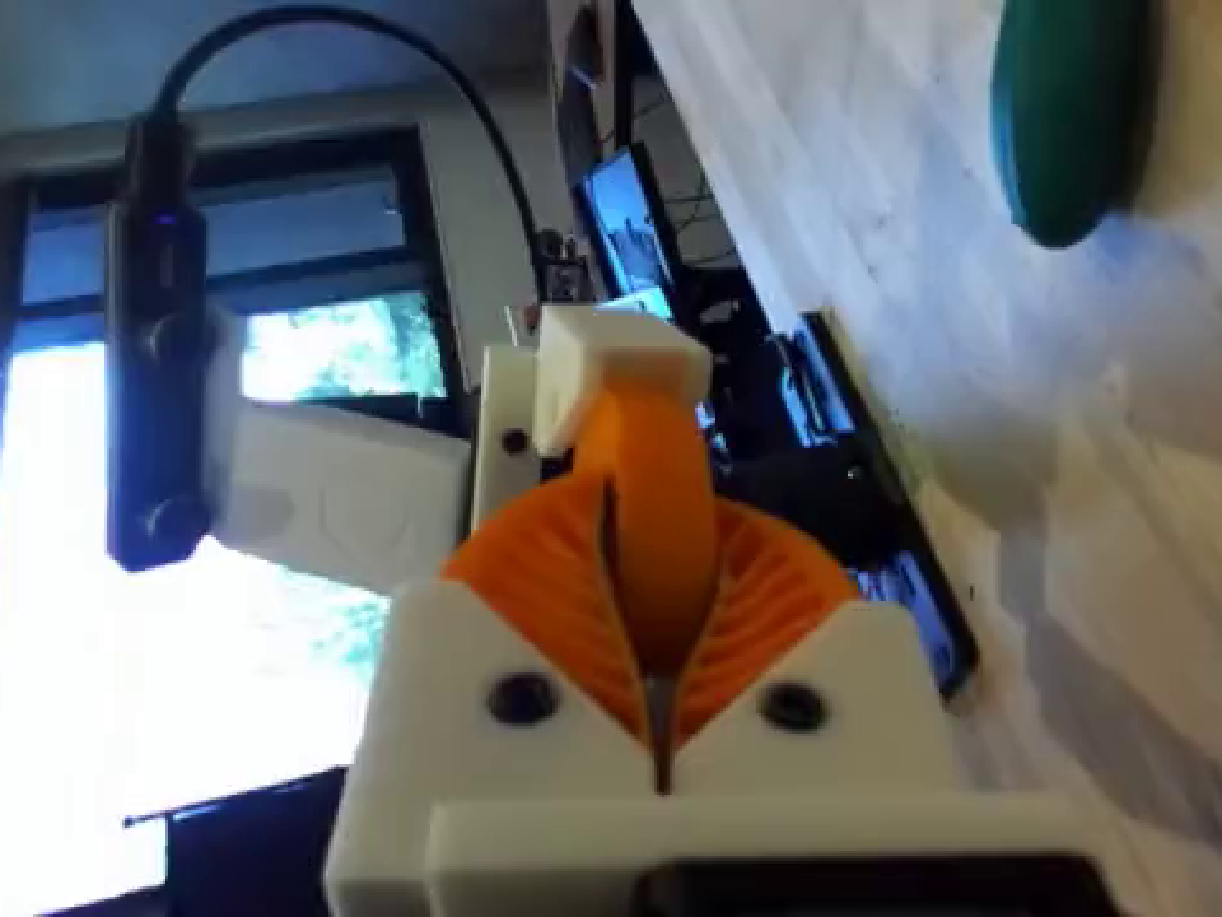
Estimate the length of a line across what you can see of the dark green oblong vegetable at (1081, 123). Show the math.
Physical size ≈ 3.8 cm
Endpoints: (994, 123), (1146, 123)
Size in the image = 1146 - 994 = 152 px
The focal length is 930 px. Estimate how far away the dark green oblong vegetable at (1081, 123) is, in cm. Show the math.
Distance from the camera = focal length × physical size / size in the image = 930 × 3.8 / 152 = 23.2 cm
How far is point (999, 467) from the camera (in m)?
0.347
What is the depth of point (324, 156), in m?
3.212
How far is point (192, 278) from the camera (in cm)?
30.1
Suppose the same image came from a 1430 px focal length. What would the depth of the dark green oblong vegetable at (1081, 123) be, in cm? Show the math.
Distance from the camera = focal length × physical size / size in the image = 1430 × 3.8 / 152 = 35.8 cm
